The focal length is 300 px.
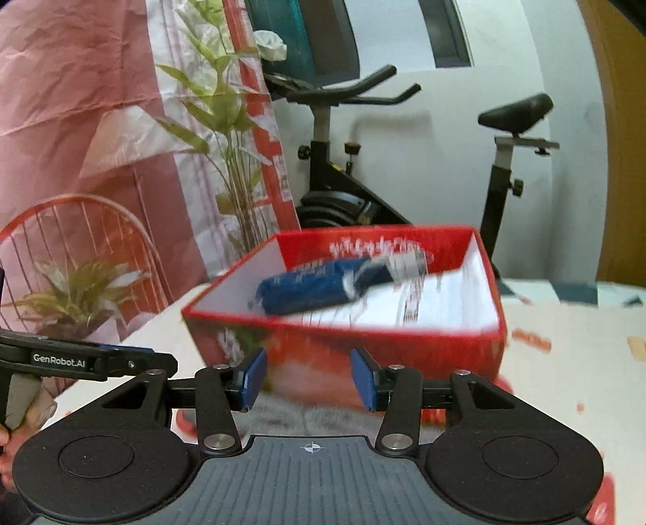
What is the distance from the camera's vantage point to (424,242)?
38.6 cm

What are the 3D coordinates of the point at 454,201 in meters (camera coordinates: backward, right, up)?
(-1.044, 0.566, 0.314)

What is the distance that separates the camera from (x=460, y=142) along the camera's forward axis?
929 millimetres

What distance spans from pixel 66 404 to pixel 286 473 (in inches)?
21.30

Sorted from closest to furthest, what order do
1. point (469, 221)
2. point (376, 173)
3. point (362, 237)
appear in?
point (362, 237)
point (469, 221)
point (376, 173)

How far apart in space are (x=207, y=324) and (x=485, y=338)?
24.9 cm

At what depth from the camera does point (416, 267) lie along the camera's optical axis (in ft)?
1.327

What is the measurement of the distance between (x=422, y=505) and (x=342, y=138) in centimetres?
129.4

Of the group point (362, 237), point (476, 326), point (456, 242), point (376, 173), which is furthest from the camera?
point (376, 173)

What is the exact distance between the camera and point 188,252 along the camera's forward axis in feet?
2.137

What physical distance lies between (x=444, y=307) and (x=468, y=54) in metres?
1.102

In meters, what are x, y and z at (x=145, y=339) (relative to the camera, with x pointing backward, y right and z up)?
(-0.510, -0.309, -0.108)

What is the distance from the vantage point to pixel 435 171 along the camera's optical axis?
1.031 metres

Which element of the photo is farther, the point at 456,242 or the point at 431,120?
the point at 431,120

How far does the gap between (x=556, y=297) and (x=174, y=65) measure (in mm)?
903

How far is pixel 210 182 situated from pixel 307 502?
28.90 inches

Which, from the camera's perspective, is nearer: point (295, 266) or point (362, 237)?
point (362, 237)

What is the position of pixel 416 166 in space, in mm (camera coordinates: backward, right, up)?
(-1060, 420, 450)

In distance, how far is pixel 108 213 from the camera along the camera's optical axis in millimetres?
462

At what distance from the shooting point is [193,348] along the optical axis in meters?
0.462

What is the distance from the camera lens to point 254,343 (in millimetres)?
272

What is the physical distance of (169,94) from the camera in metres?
0.524
